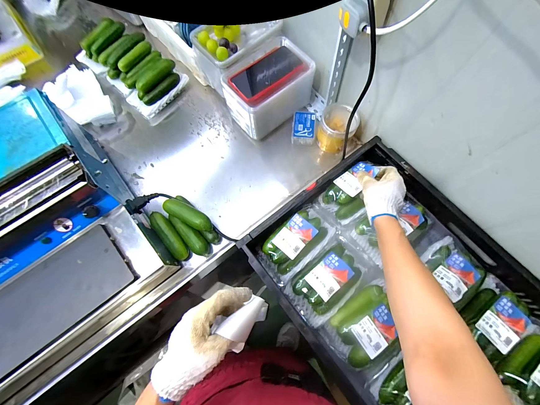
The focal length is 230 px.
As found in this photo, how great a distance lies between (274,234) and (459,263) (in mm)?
361

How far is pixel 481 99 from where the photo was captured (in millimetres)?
339

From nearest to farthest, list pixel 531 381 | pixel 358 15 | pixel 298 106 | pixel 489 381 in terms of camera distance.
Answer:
1. pixel 489 381
2. pixel 358 15
3. pixel 531 381
4. pixel 298 106

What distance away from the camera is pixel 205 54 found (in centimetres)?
55.3

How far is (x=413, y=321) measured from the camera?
0.304 meters

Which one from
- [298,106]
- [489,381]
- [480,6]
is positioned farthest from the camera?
[298,106]

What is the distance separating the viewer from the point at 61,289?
0.415m

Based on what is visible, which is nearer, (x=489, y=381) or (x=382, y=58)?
(x=489, y=381)

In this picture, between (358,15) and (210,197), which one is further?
(210,197)

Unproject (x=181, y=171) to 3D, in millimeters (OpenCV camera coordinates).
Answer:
(-228, -81, 606)

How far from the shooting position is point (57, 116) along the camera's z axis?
1.585 ft

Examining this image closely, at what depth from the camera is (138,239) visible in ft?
1.524

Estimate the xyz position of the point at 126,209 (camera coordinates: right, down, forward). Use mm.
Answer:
(-280, 13, 458)

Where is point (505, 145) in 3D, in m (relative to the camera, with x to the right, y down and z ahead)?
(0.349, -0.085, 0.349)

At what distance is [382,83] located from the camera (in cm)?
45.6

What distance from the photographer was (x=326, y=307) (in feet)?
1.521

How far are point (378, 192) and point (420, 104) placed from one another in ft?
0.565

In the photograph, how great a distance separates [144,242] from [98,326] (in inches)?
7.98

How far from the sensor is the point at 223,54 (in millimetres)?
524

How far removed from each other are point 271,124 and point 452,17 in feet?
1.421

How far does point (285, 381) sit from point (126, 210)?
41.9 centimetres

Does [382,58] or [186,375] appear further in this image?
[382,58]

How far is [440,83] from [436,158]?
0.477 feet
